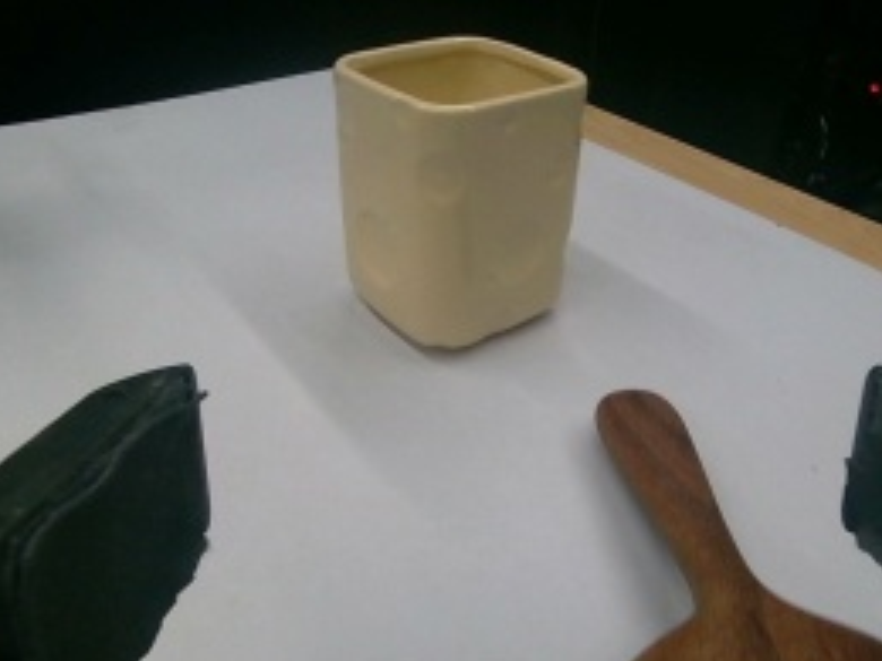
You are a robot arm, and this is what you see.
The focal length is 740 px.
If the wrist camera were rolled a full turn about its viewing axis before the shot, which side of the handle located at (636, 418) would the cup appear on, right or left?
left
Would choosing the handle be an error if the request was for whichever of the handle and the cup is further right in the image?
no
